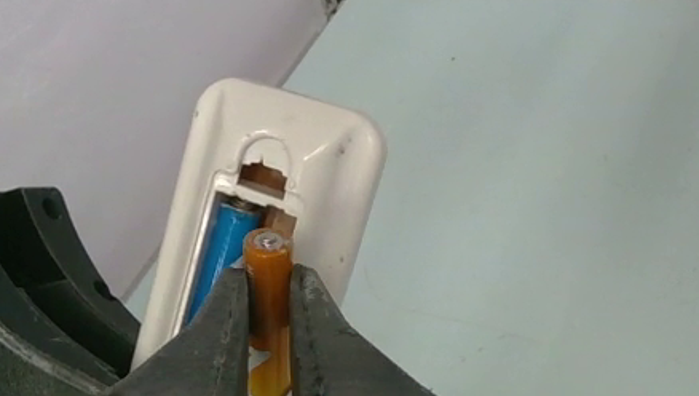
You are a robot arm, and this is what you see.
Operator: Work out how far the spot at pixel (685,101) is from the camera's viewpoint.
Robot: Maybe 628 mm.
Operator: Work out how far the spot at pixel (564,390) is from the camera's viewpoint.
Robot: Maybe 496 mm.
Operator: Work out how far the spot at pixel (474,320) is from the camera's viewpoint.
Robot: Maybe 554 mm.
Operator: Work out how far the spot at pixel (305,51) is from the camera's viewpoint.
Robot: Maybe 883 mm.
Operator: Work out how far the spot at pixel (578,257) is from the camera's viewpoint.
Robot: Maybe 560 mm.
